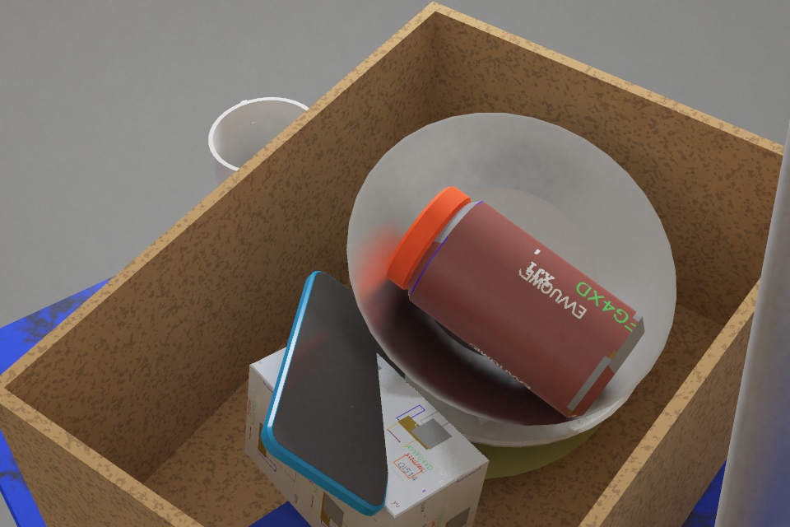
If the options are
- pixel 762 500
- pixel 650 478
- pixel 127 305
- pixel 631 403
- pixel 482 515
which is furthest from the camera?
pixel 631 403

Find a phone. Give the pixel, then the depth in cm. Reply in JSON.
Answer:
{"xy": [331, 398], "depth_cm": 67.3}

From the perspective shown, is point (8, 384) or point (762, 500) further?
point (8, 384)

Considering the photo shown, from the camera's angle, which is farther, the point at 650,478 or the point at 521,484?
the point at 521,484

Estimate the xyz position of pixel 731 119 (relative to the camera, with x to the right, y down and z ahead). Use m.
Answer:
(0.557, -0.237, 2.110)

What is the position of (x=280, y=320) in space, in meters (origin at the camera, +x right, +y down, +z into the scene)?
(-0.078, 0.039, 0.871)

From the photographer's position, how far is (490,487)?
2.638ft

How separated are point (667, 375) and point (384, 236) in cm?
23.5

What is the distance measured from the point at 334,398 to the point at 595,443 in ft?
0.732

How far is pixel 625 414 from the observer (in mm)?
836

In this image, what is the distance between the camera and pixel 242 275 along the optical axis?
31.73 inches

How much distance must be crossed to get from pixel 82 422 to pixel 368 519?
0.183m

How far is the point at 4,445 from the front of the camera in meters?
0.845

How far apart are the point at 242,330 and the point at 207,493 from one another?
107 millimetres

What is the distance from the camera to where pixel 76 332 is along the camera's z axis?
69.3 cm

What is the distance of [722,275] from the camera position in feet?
2.790

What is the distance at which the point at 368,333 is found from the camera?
73.5 centimetres

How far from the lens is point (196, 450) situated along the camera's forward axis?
32.76 inches
